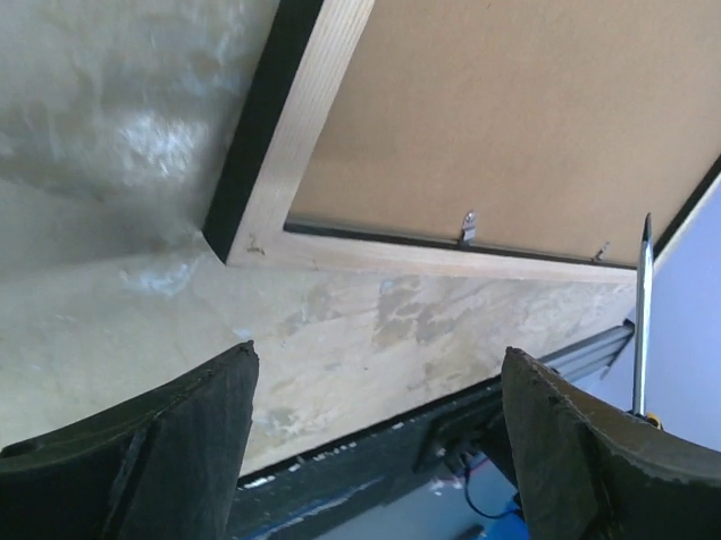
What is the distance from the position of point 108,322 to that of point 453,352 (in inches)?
9.10

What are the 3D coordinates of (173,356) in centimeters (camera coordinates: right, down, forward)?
(-7.2, 3.4, 19.6)

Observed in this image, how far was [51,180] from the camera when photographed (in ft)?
0.446

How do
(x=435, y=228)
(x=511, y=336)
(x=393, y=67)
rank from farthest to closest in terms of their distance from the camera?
(x=511, y=336) → (x=435, y=228) → (x=393, y=67)

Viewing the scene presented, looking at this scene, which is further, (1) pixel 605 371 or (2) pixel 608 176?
(1) pixel 605 371

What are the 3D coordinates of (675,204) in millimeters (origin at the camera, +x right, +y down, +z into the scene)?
(278, -58, 405)

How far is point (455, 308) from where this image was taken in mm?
306

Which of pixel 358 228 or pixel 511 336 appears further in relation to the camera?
pixel 511 336

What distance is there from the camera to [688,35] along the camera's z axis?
0.253m

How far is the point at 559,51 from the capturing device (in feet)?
0.666

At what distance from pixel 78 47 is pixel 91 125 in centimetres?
1.9

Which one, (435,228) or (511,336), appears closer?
(435,228)

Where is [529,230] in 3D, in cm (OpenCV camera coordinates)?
(9.9, -2.3, 27.8)

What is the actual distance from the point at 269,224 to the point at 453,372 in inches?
9.60

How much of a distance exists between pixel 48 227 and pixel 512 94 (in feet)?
0.571

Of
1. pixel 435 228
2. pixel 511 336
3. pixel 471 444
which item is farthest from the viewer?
pixel 471 444

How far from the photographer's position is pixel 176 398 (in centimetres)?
10.1

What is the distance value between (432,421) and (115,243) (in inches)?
11.93

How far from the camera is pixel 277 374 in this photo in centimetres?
24.0

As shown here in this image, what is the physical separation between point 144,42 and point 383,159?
0.085 m

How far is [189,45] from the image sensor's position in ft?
0.441

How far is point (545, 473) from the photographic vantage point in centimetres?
10.0

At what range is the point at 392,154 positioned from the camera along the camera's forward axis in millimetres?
186
